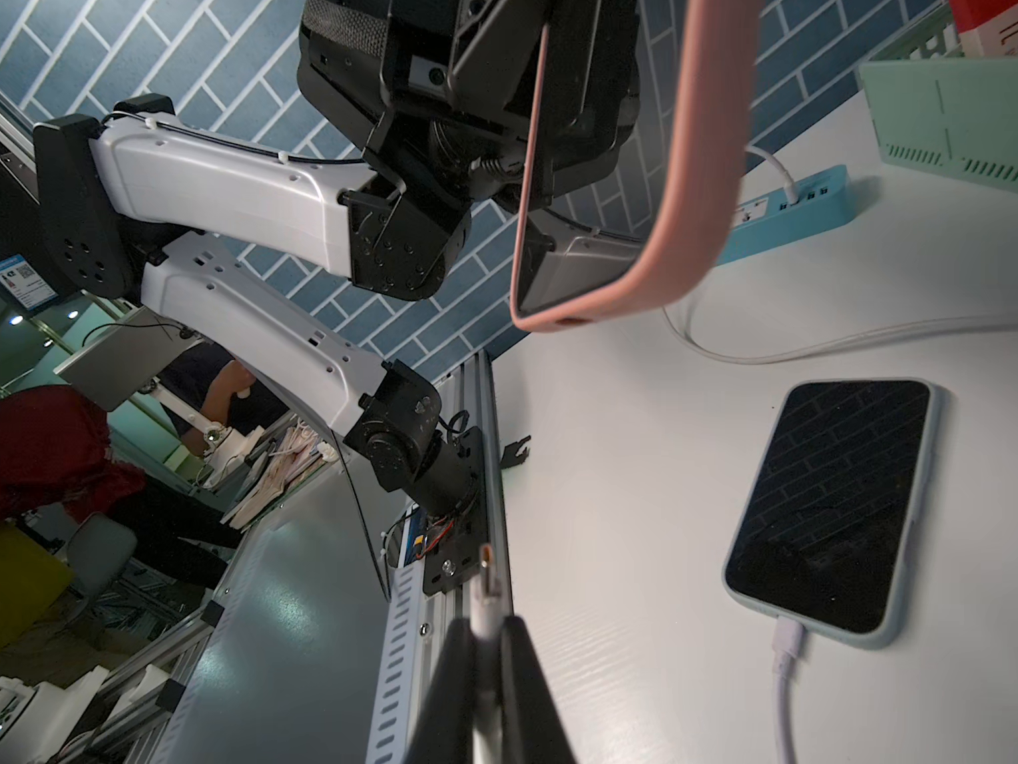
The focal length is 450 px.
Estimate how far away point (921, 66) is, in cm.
32.4
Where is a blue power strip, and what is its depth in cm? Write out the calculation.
Location: (773, 224)
Edge pixels: (773, 191), (790, 242)
Apparent span = sqrt((790 - 773)^2 + (242 - 191)^2) = 54 px
True span: about 4.8 cm
Depth = focal length * true span / apparent span = 450 * 4.8 / 54 = 40.0 cm
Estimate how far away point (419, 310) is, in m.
0.68
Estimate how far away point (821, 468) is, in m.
0.26
